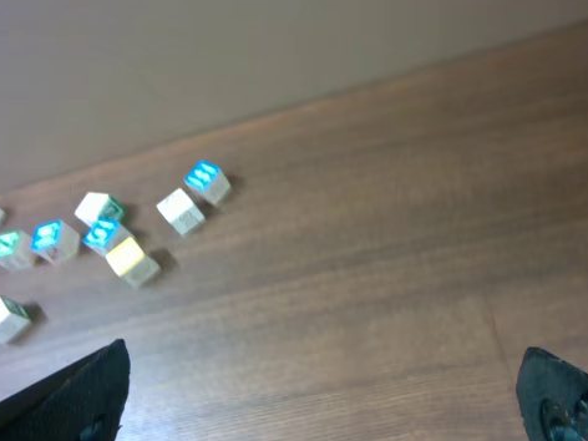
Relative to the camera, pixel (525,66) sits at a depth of 435 mm.
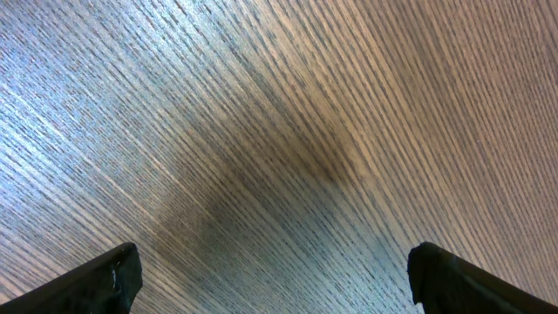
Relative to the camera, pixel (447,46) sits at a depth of 109 mm.
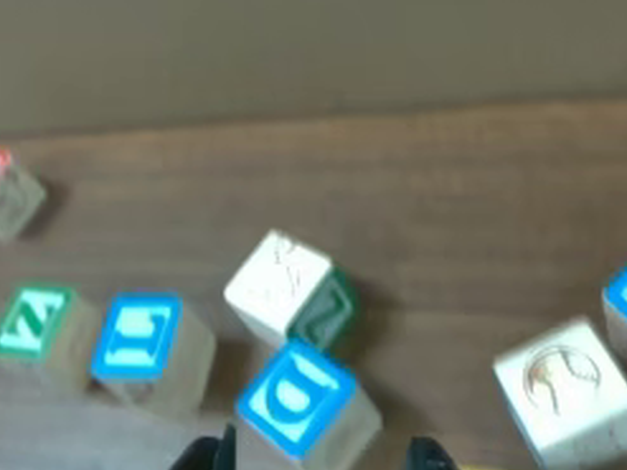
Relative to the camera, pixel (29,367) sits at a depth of 312 mm.
